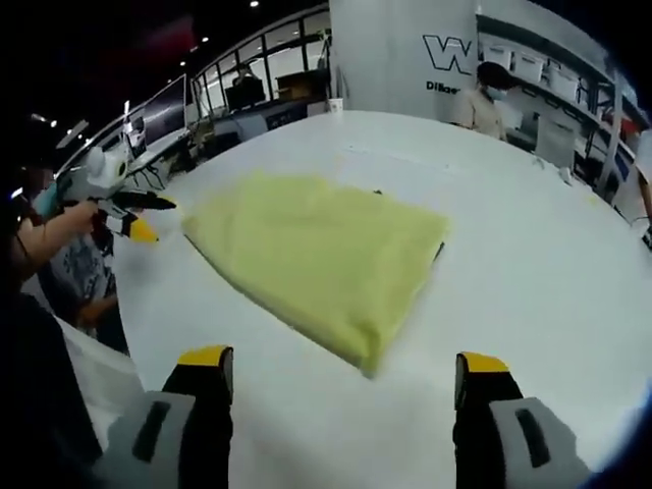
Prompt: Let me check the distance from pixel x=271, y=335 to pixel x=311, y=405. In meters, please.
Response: Roughly 0.072 meters.

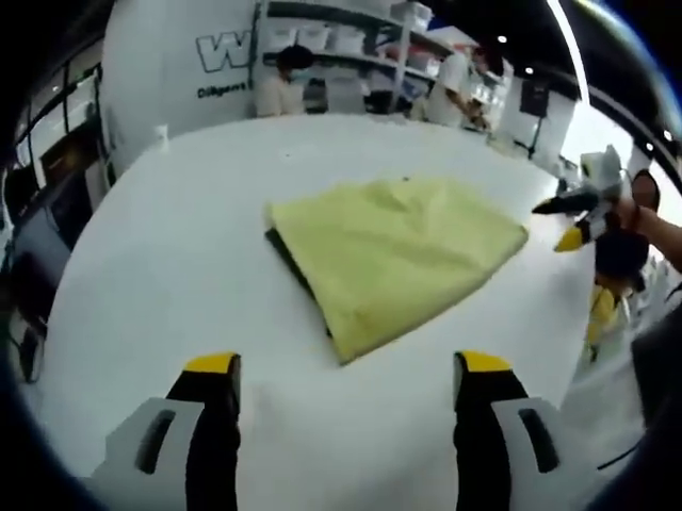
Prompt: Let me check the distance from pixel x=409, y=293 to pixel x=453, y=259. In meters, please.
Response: Roughly 0.087 meters.

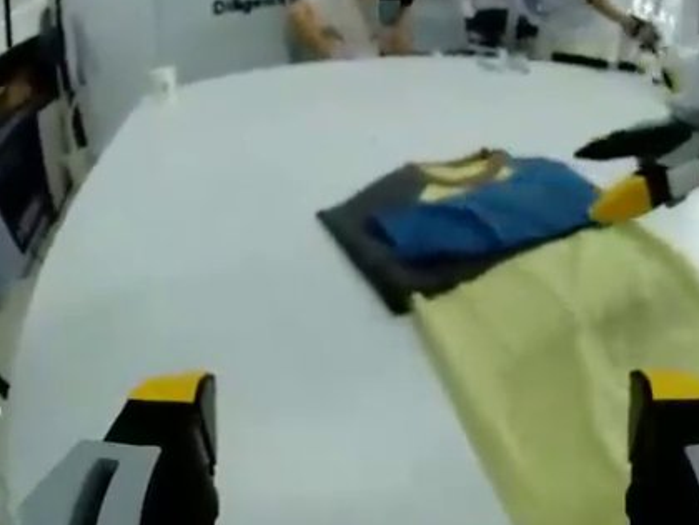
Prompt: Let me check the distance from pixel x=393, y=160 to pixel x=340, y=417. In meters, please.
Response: Roughly 0.344 meters.

